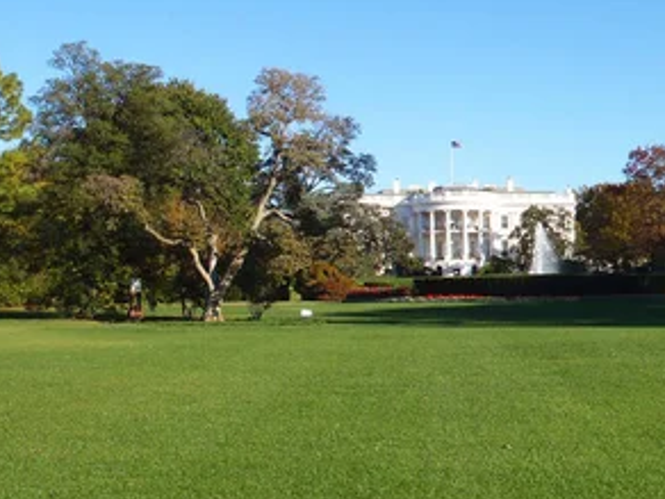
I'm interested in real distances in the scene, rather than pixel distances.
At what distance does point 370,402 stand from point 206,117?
33279mm

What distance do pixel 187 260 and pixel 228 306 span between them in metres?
17.4

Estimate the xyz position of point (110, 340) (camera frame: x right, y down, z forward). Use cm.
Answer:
(-580, 242, 3004)

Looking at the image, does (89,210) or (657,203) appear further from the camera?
(657,203)

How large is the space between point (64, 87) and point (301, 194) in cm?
1061

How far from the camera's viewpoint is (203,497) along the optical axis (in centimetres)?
863

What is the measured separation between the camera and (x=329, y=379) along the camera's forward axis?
1783 cm

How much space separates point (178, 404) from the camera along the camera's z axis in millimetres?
14646

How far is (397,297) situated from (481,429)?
2586 inches

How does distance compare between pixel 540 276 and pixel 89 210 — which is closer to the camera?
pixel 89 210

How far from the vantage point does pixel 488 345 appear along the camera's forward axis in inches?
991

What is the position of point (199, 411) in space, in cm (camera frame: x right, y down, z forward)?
(-163, 200, 1391)

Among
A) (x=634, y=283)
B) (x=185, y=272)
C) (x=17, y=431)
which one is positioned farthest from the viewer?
(x=634, y=283)

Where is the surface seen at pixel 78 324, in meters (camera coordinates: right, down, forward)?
(-9.05, 2.74, 41.17)

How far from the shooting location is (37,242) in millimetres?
45771

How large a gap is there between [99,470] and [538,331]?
72.7ft

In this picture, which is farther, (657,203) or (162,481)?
(657,203)

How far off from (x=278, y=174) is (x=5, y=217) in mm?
17294

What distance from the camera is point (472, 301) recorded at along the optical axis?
65.5m

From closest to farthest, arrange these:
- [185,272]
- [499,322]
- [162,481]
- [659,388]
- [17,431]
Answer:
1. [162,481]
2. [17,431]
3. [659,388]
4. [499,322]
5. [185,272]

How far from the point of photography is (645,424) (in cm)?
1170

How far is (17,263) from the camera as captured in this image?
56375 millimetres

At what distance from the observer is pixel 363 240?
4340 cm
